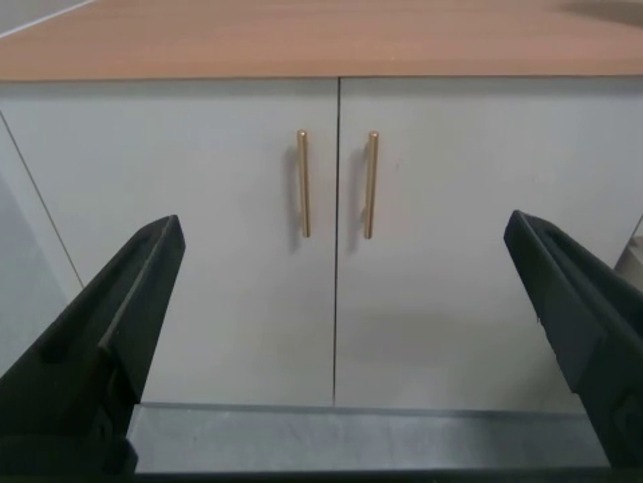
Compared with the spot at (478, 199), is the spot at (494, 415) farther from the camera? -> Yes.
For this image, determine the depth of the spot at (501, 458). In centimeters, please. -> Around 84.1 centimetres.
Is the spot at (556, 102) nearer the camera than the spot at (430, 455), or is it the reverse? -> Pretty sure it's the spot at (556, 102).
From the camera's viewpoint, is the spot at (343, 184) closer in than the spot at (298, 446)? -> Yes.
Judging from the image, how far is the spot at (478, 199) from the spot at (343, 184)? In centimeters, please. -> They're about 15.8 centimetres apart.
